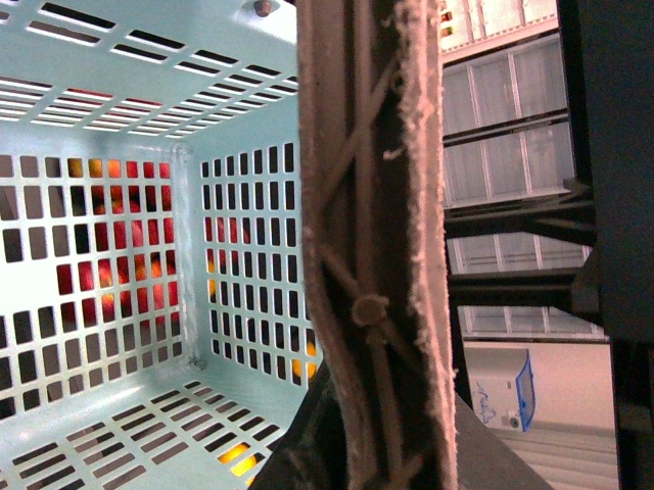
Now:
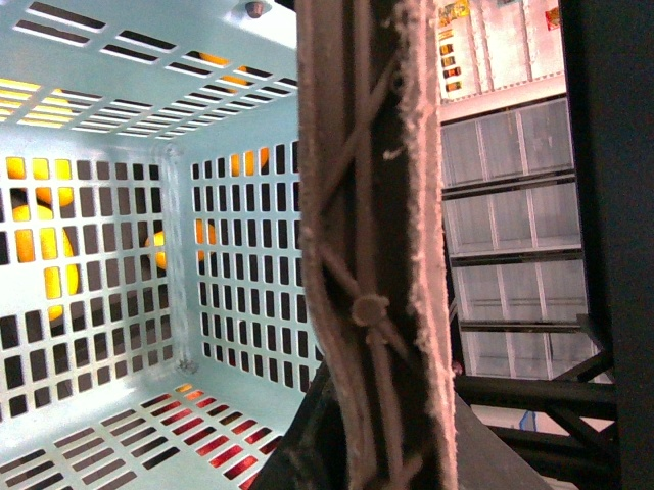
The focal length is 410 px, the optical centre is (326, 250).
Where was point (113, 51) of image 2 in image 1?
[124, 51]
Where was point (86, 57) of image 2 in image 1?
[97, 57]
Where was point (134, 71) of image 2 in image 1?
[139, 71]
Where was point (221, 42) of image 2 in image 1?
[226, 42]
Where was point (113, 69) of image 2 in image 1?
[119, 69]
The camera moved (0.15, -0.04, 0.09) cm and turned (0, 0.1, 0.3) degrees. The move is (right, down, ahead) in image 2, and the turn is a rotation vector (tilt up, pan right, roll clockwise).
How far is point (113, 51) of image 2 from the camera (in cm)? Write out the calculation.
In image 1: (124, 51)
Lens distortion: small
With the camera's turn undone = (124, 51) rotated by (0, -0.1, -0.3) degrees = (122, 52)
Parallax in x = 122 - 113 = 9 px, too small to triangulate
Depth ~ 17.6 cm
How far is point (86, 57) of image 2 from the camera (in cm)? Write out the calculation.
In image 1: (97, 57)
Lens distortion: small
With the camera's turn undone = (97, 57) rotated by (0, -0.1, -0.3) degrees = (95, 58)
Parallax in x = 95 - 86 = 9 px, too small to triangulate
Depth ~ 17.9 cm
